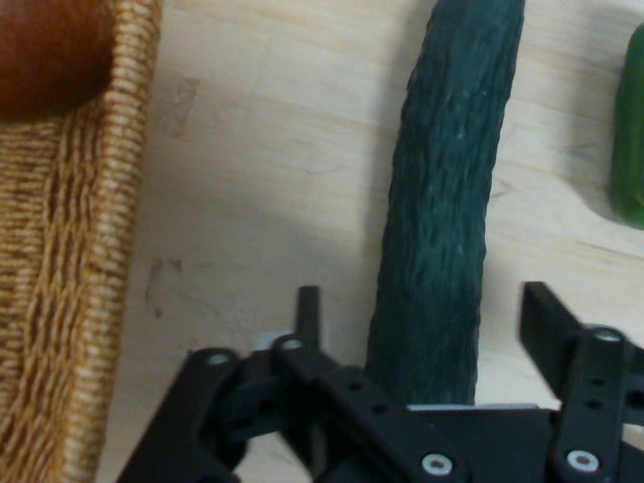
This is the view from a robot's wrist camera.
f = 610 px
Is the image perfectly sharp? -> No, it's slightly soft and grainy
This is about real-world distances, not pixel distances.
Can you estimate how far the spot at (193, 442) is from the spot at (583, 257)? Tell me briefly. -> They're about 183 mm apart.
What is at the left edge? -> A woven wicker basket
Tell me the distance from the camera to the spot at (174, 205). Tell me briefly. -> 228 mm from the camera.
Give an estimate of the distance between the spot at (594, 49) and the spot at (122, 82). Tell me briefly. -> ~187 mm
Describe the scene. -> A long, dark green cucumber lies on a pale wooden surface between the jaws of a black gripper. A woven basket holding a rounded reddish-brown object is on the left, and part of another green item shows at the right edge.
Can you measure the spot at (265, 246) to the cucumber at (444, 202)? Tell me briefly. -> approx 69 mm
